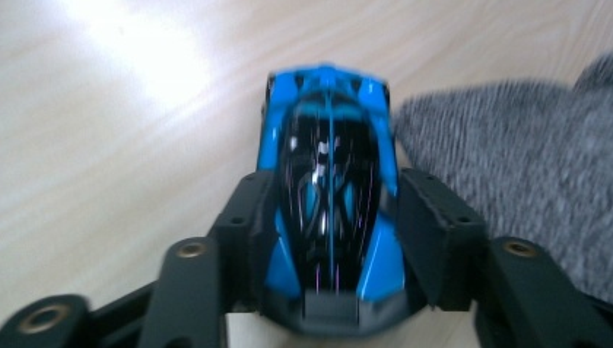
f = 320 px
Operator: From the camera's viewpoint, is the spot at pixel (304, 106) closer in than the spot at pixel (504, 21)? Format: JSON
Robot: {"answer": true}
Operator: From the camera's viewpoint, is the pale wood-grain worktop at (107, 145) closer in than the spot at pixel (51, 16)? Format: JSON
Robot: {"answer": true}
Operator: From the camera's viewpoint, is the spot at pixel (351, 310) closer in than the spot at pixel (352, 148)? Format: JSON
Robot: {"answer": true}
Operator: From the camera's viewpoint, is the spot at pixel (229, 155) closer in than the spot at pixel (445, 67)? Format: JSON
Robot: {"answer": true}
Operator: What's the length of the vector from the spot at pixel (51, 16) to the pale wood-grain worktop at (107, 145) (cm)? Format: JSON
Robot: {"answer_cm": 14.3}
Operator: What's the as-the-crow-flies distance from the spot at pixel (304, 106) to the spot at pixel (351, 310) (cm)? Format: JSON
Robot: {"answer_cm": 9.0}
